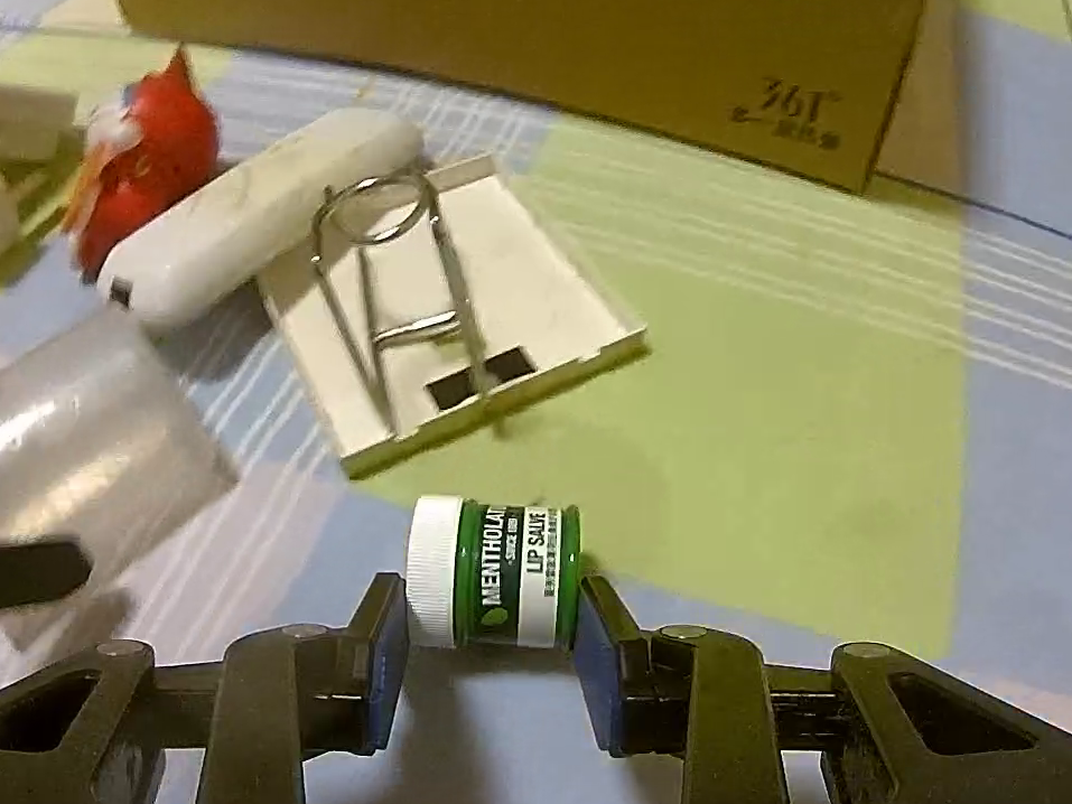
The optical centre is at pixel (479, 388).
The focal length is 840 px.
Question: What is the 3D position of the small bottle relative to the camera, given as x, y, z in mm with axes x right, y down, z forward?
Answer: (0, 30, 138)

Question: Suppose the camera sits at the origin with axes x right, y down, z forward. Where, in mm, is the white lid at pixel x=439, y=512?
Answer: (-9, 20, 143)

